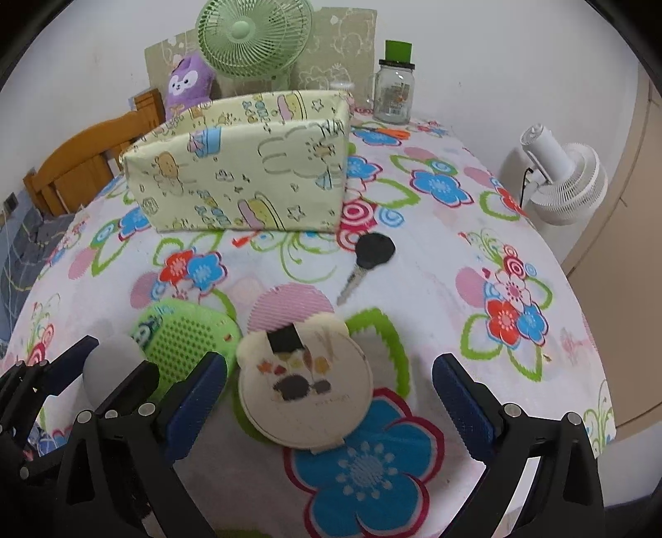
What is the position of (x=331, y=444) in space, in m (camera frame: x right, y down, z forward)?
(0.001, 0.081, 0.110)

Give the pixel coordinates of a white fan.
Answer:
(566, 181)

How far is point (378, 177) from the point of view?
27.9 centimetres

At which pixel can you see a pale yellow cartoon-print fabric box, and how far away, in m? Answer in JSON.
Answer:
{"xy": [240, 174], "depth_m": 0.166}

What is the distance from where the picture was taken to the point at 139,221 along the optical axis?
0.796 ft

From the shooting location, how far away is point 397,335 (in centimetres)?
15.7

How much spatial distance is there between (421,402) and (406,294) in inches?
3.02

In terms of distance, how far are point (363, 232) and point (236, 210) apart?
110 mm

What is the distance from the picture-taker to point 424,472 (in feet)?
0.34

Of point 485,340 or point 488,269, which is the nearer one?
point 485,340

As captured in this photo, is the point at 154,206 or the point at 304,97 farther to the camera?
the point at 304,97

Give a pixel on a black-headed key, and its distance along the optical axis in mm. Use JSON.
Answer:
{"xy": [370, 256], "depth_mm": 195}

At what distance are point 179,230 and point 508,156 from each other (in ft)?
2.83

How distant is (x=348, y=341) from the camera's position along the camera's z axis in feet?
0.47

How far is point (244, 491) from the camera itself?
0.10 m

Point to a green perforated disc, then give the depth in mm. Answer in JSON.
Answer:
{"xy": [185, 336], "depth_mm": 147}

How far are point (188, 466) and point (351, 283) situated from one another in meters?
0.16

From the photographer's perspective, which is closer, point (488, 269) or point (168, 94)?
point (488, 269)

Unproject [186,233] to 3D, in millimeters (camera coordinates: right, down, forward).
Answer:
(-140, -50, 220)

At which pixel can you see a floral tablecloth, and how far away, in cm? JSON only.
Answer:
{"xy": [476, 256], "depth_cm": 20.0}

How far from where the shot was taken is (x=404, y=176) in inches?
11.14

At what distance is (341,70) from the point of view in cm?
44.9

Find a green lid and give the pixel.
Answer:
(398, 51)
